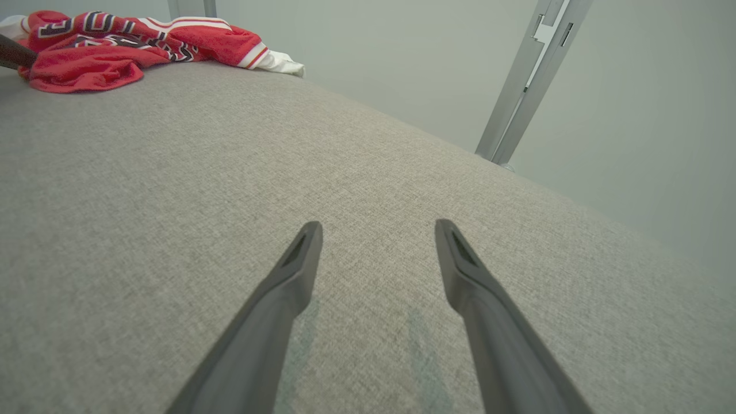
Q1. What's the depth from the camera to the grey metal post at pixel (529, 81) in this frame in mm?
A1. 505 mm

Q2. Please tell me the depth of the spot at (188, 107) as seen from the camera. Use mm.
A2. 252 mm

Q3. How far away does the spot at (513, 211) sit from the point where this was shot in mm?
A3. 213 mm

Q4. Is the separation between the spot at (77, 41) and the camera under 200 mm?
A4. no

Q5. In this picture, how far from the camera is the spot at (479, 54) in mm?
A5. 527 mm

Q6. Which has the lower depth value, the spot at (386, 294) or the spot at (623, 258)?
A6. the spot at (386, 294)

